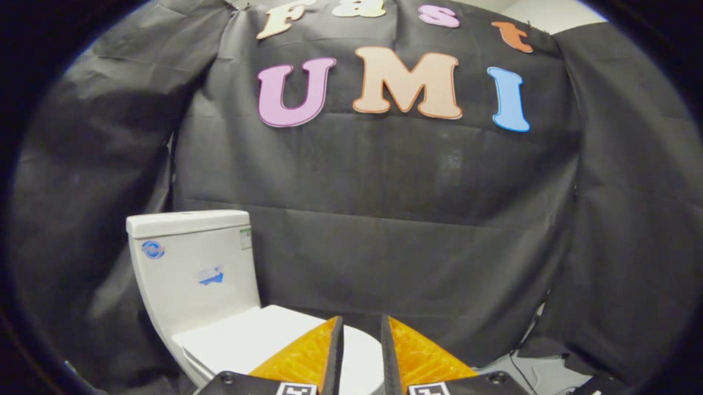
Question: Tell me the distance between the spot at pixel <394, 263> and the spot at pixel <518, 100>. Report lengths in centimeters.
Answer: Approximately 77.2 cm.

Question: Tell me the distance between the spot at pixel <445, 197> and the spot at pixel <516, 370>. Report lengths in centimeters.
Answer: Approximately 85.1 cm.

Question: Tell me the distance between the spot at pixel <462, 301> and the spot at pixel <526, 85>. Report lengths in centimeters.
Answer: Approximately 92.1 cm.

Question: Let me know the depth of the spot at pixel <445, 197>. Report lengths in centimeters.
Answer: Looks like 67.4 cm.

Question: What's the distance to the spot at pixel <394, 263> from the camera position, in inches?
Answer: Estimated at 27.4 in.

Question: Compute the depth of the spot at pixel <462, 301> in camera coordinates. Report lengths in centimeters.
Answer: It's about 65.4 cm away.

